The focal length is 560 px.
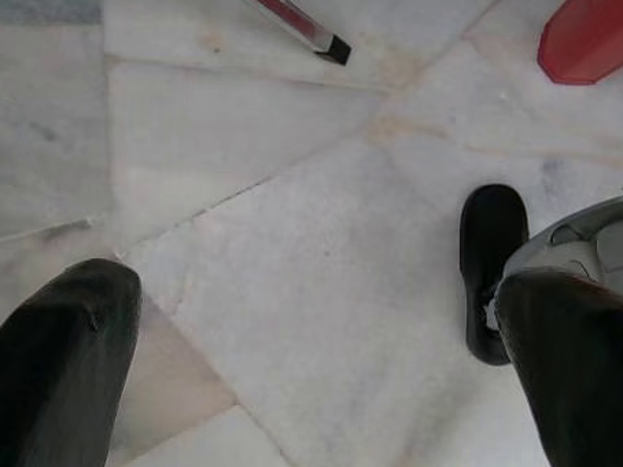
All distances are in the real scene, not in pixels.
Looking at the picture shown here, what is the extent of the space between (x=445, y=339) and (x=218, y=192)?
313 millimetres

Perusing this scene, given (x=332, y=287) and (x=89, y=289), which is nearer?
(x=89, y=289)

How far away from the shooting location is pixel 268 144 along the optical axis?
0.650 m

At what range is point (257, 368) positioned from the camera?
656 mm

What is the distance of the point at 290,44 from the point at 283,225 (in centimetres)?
20.9

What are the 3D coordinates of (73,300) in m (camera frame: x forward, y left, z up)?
(0.074, 0.033, -0.009)

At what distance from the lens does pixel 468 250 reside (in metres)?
0.613

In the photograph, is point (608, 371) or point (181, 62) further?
point (181, 62)

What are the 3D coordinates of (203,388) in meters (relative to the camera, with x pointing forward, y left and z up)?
(0.664, 0.131, -0.188)

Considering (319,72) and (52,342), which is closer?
(52,342)

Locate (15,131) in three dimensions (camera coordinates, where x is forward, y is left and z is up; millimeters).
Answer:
(690, 377, 130)

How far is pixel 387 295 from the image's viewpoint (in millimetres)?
640

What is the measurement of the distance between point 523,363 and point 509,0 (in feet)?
2.025

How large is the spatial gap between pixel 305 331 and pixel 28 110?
0.446 meters

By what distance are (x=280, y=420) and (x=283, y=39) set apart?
44.7 centimetres

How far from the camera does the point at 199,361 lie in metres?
0.664

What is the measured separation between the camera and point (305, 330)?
25.58 inches

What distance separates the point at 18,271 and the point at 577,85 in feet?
2.294

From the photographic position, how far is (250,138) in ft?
2.139

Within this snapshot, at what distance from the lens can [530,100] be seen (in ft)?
2.033

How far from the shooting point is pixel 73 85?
0.679 meters
